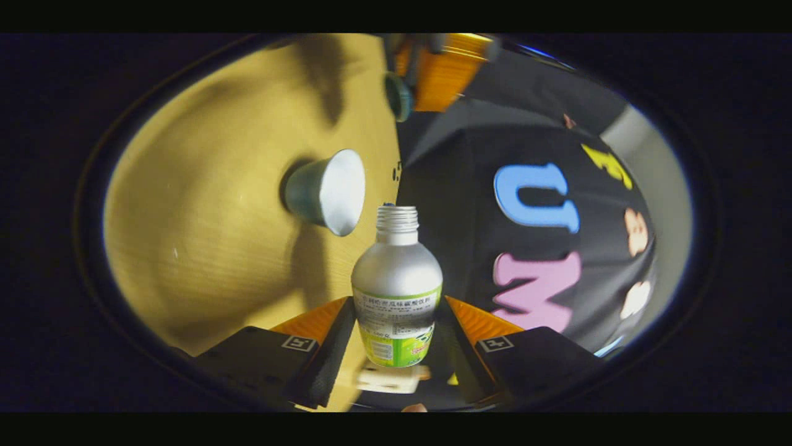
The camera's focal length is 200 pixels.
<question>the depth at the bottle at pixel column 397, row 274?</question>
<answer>roughly 11.4 cm</answer>
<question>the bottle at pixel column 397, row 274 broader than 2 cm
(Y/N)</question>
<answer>Y</answer>
